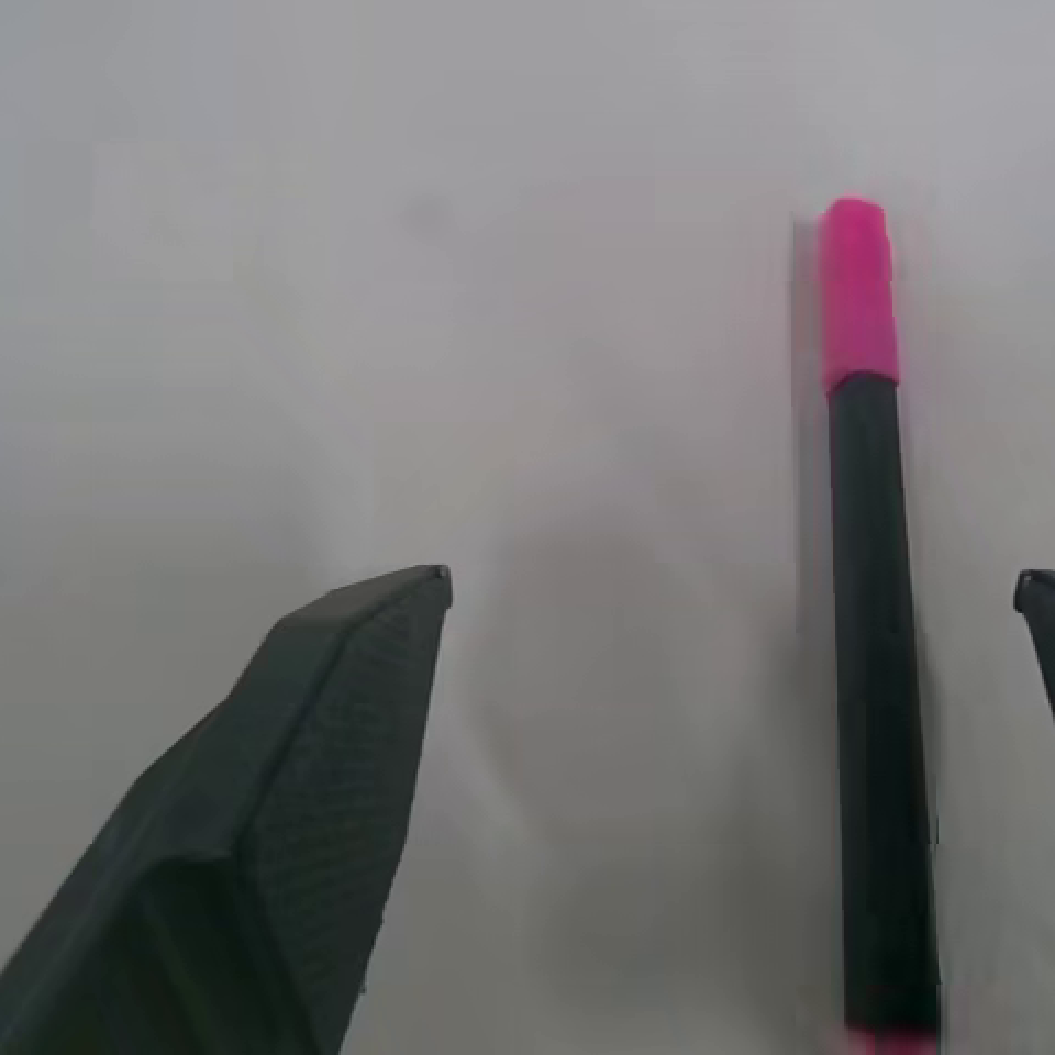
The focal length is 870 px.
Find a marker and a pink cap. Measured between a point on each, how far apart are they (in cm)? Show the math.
Marker: at (878, 682), depth ≈ 11.3 cm
Pink cap: at (853, 293), depth ≈ 13.4 cm
Offset in the image plane ≈ 5.7 cm
Depth offset = 13.4 − 11.3 = 2.1 cm
Distance = √(offset in the image plane² + depth offset²) = √(5.7² + 2.1²) = 6.1 cm
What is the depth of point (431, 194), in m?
0.14
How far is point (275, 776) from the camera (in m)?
0.06
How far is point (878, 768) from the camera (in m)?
0.11
